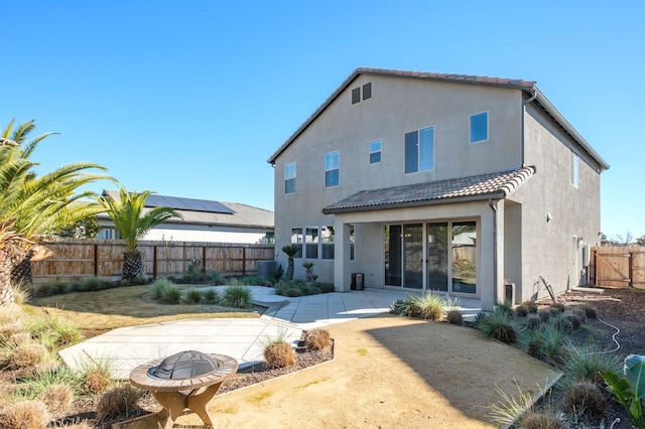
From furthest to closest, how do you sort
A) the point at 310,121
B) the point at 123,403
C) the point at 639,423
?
the point at 310,121 → the point at 123,403 → the point at 639,423

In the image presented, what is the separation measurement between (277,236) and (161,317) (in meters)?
10.6

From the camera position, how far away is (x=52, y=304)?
11.2 meters

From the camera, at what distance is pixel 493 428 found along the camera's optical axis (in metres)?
3.86

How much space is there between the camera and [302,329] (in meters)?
8.34

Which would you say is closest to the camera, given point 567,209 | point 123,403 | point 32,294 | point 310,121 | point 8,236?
point 123,403

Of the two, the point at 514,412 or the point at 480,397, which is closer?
the point at 514,412

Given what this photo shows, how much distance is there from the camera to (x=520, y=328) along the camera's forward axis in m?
7.93

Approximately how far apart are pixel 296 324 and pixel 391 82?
10.8 meters

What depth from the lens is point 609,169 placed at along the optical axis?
2003 centimetres

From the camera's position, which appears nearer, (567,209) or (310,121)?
(567,209)

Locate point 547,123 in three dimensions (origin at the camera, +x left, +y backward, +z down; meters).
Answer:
(-8.11, -13.09, -3.28)

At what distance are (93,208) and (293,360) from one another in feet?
40.5

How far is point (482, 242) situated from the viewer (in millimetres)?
10109

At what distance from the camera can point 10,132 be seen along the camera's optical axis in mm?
10500

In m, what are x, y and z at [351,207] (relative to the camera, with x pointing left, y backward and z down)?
(-1.08, -13.62, -0.25)

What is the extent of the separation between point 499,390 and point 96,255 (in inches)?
685

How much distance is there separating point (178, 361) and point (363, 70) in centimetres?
1472

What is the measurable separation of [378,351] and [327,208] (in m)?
8.45

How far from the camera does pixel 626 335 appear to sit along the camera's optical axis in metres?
7.85

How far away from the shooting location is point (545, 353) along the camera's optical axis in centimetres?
628

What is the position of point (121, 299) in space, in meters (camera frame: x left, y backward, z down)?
(6.73, -12.17, 2.85)
